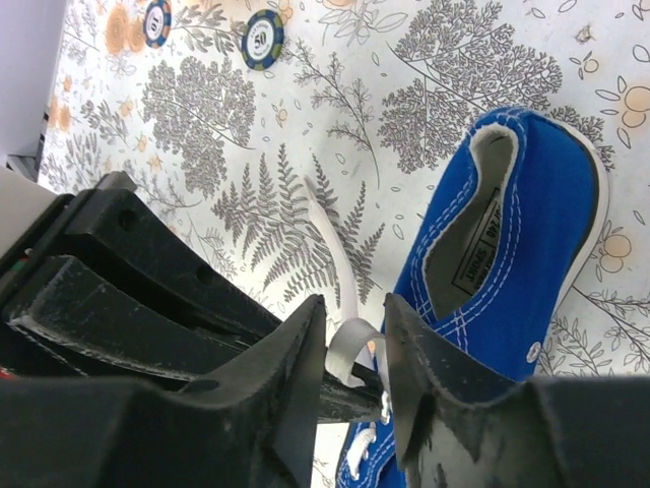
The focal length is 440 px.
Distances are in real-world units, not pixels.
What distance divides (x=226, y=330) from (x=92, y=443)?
12.7 centimetres

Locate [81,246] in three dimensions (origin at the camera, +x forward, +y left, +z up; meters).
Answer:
(0.141, 0.075, -0.001)

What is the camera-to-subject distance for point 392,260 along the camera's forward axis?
24.6cm

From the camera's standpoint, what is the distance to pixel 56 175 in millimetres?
542

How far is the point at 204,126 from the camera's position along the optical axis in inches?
13.88

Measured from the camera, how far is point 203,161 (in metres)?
0.35

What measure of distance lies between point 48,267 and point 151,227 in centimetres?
3.4

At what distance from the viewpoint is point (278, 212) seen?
303mm

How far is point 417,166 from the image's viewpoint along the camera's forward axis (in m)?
0.23

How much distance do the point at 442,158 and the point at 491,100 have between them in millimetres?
36

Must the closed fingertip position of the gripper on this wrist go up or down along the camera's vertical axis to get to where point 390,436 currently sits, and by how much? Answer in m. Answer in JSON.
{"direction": "down", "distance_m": 0.063}

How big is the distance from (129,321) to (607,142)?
0.636ft

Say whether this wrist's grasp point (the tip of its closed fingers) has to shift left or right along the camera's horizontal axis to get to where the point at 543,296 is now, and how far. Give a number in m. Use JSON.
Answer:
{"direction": "right", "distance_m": 0.067}

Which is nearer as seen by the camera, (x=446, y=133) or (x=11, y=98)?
(x=446, y=133)

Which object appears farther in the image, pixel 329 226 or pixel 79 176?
pixel 79 176

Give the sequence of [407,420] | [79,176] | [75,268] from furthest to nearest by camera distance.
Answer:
[79,176], [75,268], [407,420]

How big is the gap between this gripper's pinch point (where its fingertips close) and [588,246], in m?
0.10

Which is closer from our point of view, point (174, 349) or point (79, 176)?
point (174, 349)

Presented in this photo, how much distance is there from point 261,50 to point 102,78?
24.3 centimetres

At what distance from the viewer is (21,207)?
0.14 m

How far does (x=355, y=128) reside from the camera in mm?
259

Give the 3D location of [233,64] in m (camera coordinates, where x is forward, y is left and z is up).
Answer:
(0.328, 0.067, 0.131)

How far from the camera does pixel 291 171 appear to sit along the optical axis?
294mm

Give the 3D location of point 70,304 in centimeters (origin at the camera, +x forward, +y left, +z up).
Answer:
(12.6, 7.0, -1.7)

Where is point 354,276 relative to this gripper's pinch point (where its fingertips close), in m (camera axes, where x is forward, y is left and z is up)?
(0.113, -0.008, 0.001)

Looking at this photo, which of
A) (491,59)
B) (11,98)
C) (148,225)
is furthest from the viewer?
(11,98)

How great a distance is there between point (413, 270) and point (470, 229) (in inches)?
1.06
